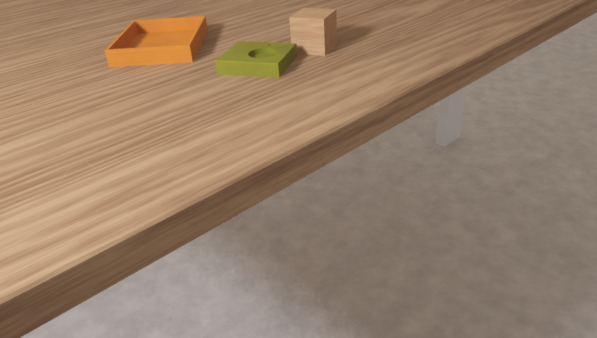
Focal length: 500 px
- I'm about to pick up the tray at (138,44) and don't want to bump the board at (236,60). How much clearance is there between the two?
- 4.2 cm
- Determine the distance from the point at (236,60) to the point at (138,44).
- 17.0 cm
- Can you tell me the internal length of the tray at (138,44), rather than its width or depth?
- 10.7 cm
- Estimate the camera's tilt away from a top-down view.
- 58°
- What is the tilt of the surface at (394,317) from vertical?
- 90°
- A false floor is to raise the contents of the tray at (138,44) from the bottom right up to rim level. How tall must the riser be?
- 1.6 cm
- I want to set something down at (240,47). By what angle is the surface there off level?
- 0°
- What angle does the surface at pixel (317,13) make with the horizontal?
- 0°
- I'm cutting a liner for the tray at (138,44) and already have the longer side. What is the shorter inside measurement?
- 8.5 cm
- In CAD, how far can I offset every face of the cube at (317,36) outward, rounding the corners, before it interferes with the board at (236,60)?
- 0.9 cm
